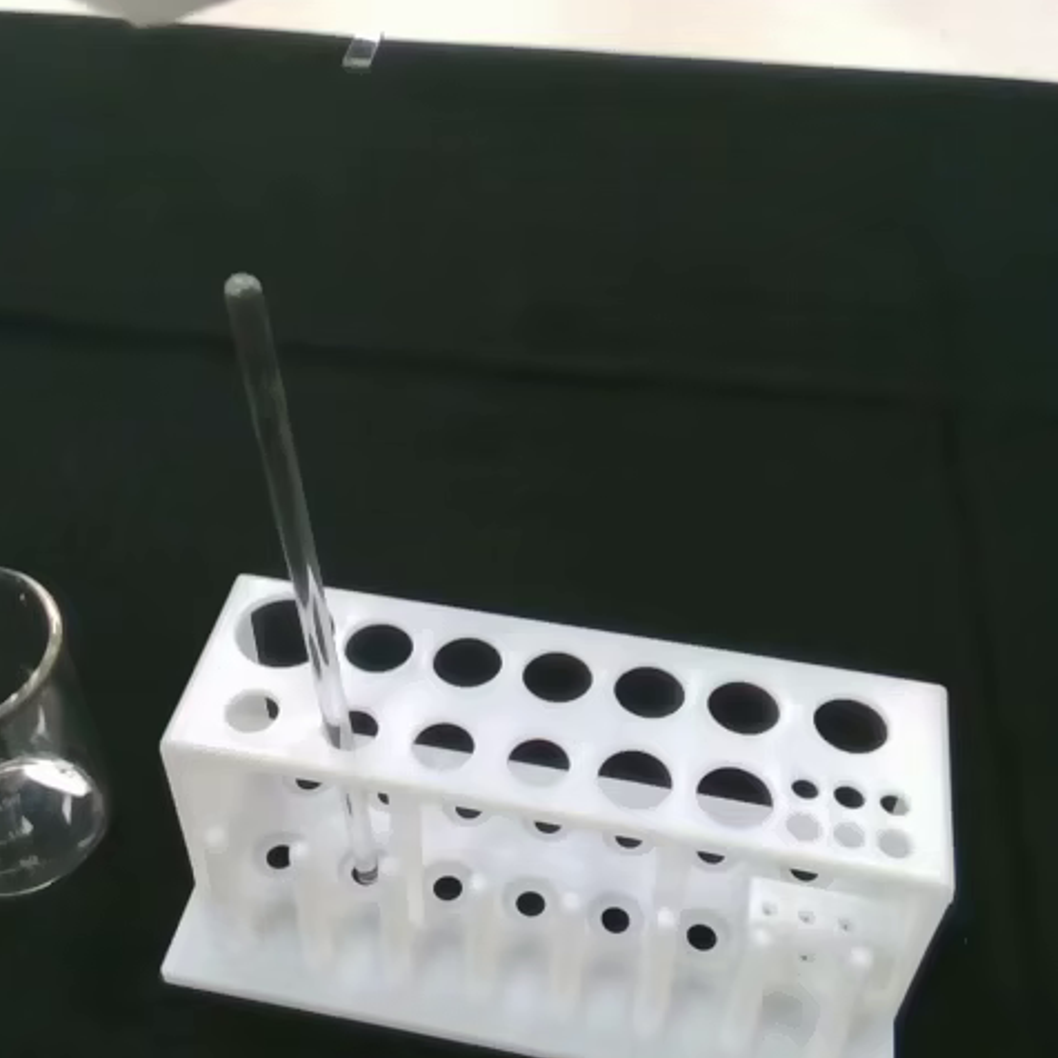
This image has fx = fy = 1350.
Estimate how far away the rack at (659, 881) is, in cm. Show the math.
True size ≈ 22.7 cm
Edges: (169, 780), (950, 904)
Size in pixels = √((950 − 169)² + (904 − 780)²) = 791 px
Depth = focal length × true size / size in pixels = 1350 × 22.7 / 791 = 38.7 cm
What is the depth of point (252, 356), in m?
0.298
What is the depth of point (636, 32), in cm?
92.3
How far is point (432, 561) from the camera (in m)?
0.573
